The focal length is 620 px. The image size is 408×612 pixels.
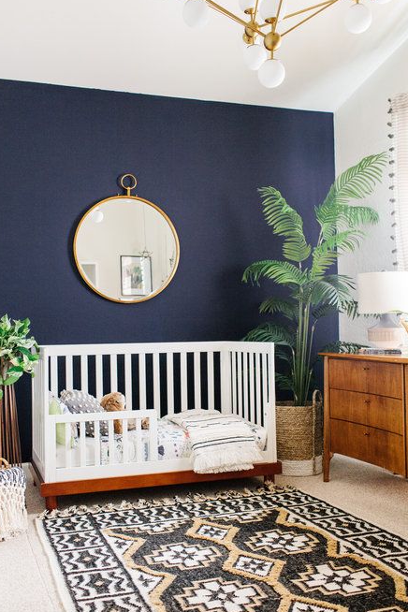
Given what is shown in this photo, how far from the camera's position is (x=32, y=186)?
3.92m

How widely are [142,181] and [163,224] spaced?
0.32 meters

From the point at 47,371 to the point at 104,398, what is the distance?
1.78 ft

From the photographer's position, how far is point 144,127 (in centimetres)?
420

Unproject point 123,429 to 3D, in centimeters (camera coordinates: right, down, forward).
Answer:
(-40, 61, 305)

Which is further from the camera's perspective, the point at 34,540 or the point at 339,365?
the point at 339,365

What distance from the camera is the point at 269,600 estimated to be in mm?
1888

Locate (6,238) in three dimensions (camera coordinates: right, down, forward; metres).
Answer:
(-1.23, -0.42, 3.85)

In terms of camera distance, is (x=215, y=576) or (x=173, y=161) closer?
(x=215, y=576)

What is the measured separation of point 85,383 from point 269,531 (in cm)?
159

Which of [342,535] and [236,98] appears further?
[236,98]

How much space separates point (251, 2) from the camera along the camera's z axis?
2.56 metres

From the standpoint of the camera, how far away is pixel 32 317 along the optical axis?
3.89 meters

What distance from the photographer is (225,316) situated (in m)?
4.35

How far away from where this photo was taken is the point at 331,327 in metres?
4.61

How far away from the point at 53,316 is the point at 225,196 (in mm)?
1462

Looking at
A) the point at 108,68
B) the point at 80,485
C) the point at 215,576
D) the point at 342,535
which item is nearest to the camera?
the point at 215,576

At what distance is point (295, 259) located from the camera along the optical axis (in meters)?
3.89

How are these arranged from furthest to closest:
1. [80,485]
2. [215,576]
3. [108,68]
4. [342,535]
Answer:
[108,68] > [80,485] > [342,535] > [215,576]

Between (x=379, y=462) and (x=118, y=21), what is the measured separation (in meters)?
2.72

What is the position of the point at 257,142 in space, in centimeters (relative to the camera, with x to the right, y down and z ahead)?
(39, -117, 449)

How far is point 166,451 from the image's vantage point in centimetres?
314

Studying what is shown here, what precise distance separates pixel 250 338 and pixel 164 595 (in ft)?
7.03
